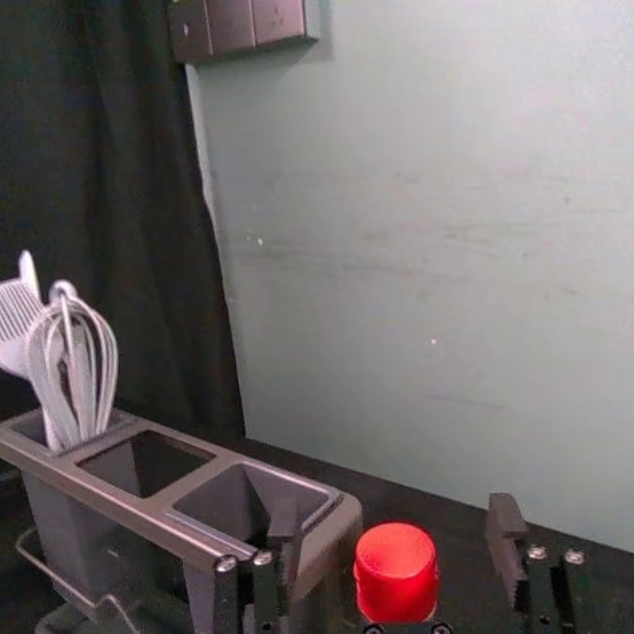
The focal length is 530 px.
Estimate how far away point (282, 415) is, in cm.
100.4
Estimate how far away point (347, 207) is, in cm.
80.6
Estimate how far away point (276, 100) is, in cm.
81.3
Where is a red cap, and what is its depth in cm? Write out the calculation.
Location: (397, 574)
Endpoints: (353, 573), (438, 573)
Size in pixels = 438 - 353 = 85 px
Actual size ≈ 3.1 cm
Depth = focal length × actual size / size in pixels = 530 × 3.1 / 85 = 19.3 cm
